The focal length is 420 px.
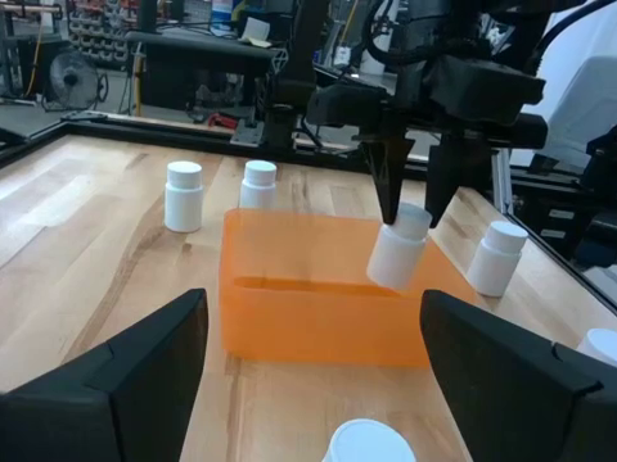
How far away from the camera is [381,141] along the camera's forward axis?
0.308 metres

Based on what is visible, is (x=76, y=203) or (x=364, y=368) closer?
(x=364, y=368)

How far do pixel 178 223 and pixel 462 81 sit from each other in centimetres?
30.3

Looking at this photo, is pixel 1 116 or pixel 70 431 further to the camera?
pixel 1 116

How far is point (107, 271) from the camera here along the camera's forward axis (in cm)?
35.6

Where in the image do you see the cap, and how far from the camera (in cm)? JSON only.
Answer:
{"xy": [410, 221], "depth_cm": 34.2}

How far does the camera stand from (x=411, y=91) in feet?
0.952

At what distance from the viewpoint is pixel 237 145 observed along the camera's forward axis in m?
0.704

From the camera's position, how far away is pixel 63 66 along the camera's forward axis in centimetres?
288.3

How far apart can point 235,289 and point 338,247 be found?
153mm

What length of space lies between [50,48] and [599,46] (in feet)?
11.415

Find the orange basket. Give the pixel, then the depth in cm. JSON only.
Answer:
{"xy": [312, 302], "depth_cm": 27.8}

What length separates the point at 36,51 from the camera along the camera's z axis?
284.3 centimetres

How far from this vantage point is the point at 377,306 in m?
0.286

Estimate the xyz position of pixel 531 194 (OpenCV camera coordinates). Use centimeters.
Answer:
(44.1, -7.3, 85.7)

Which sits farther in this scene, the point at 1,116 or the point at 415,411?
the point at 1,116

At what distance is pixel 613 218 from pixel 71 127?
1.207 metres

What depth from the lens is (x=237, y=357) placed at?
0.968 feet

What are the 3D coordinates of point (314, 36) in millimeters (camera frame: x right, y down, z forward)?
(7, -280, 602)
